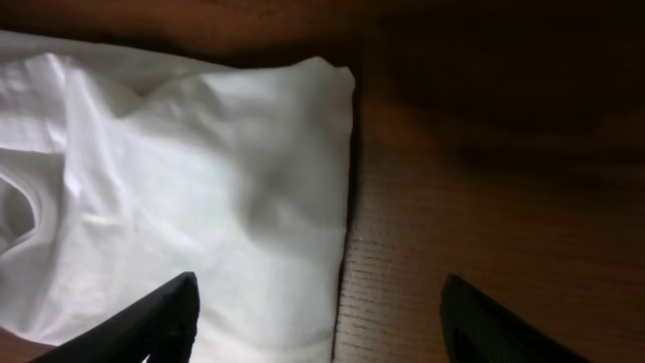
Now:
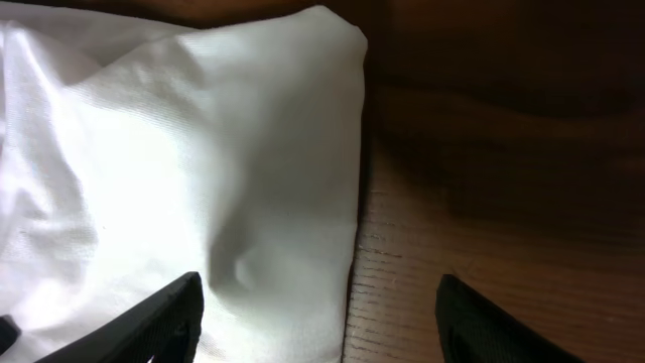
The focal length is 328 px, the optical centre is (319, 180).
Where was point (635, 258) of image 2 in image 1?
[591, 247]
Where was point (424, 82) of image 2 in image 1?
[413, 100]
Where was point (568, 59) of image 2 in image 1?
[533, 82]
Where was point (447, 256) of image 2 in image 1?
[435, 247]
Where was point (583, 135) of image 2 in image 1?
[546, 144]
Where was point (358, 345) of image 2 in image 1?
[359, 324]
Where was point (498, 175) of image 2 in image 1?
[476, 178]
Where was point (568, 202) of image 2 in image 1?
[536, 200]
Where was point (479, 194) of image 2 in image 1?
[460, 194]
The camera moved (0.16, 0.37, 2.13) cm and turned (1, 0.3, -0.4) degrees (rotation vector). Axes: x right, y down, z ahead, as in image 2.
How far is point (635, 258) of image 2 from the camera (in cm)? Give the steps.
Match in image 1: (591, 247)
Lens distortion: small
With the camera's turn undone = (591, 247) rotated by (-1, -0.3, 0.4) degrees = (589, 255)
Parallax in x = 589 - 635 = -46 px
Pixels from centre = 589 - 319 = 270 px
Depth = (focal length * move right - pixels from centre * move ahead) / parallax = (328 * 0.16 - 270 * 2.13) / (-46) = (52.48 - 575.1) / (-46) = -522.62 / (-46) = 11.4 cm
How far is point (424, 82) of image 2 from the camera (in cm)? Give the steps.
Match in image 1: (413, 100)
Lens distortion: small
With the camera's turn undone = (413, 100) rotated by (-1, -0.3, 0.4) degrees = (411, 107)
Parallax in y = 107 - 82 = 25 px
Pixels from centre = 107 - 180 = -73 px
Depth = (focal length * move down - pixels from centre * move ahead) / parallax = (328 * 0.37 - (-73) * 2.13) / 25 = (121.36 - (-155.49)) / 25 = 276.85 / 25 = 11.1 cm
